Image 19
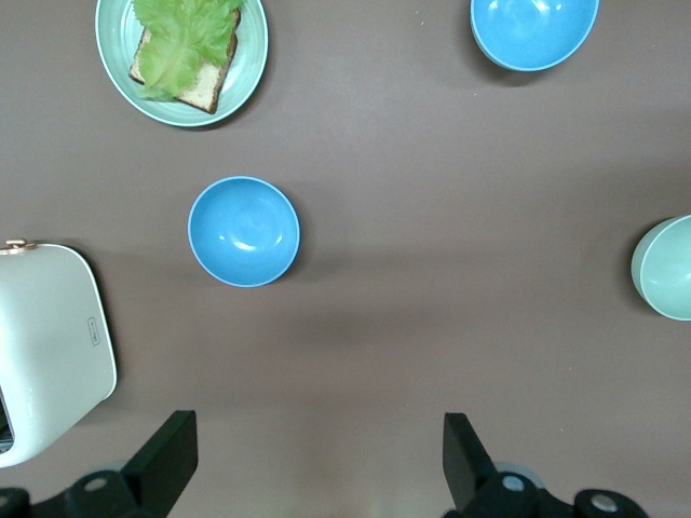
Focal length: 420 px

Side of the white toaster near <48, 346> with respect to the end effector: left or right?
Confirmed: left.
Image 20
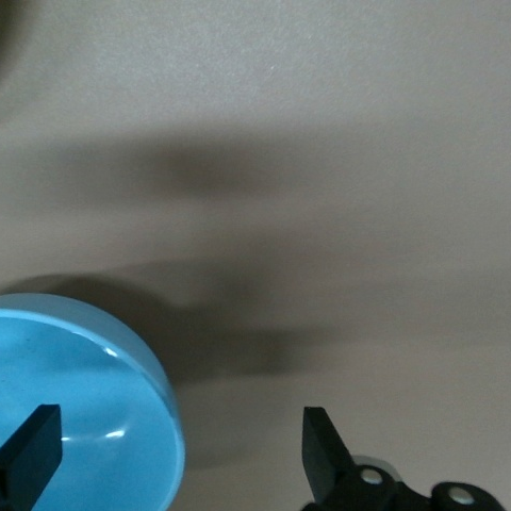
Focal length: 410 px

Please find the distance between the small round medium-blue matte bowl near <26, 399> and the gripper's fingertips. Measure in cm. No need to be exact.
Something like 10 centimeters.
